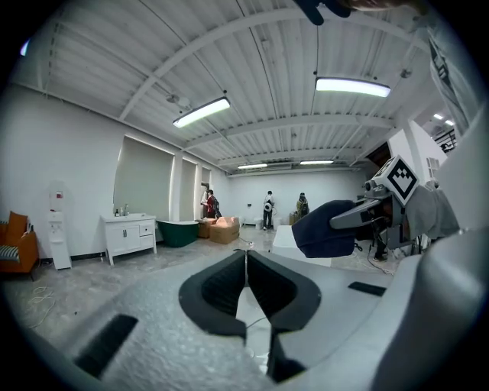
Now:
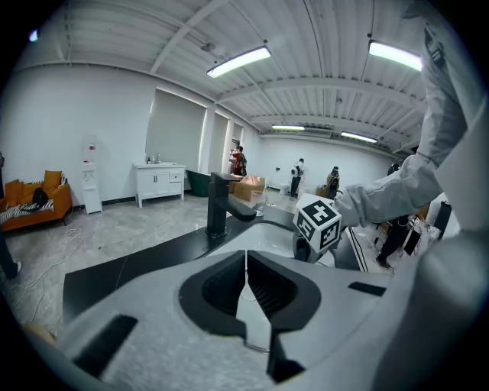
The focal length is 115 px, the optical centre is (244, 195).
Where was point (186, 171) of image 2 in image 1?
[157, 222]
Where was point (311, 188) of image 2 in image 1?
[284, 217]
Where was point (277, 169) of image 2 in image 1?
[249, 205]
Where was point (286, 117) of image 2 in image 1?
[249, 158]
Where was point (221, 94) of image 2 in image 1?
[188, 141]
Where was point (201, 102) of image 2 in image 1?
[168, 150]
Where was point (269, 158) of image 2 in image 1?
[239, 196]
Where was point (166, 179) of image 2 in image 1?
[137, 233]
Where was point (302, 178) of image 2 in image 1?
[274, 210]
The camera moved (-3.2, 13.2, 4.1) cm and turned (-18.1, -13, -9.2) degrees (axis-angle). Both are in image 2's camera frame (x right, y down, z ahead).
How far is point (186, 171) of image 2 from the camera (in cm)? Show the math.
Same point in image 1: (157, 222)
Lens distortion: too large to triangulate
Depth ≈ 260.8 cm
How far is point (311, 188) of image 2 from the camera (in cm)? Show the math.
Same point in image 1: (284, 217)
Lens distortion: too large to triangulate
Depth ≈ 424.4 cm
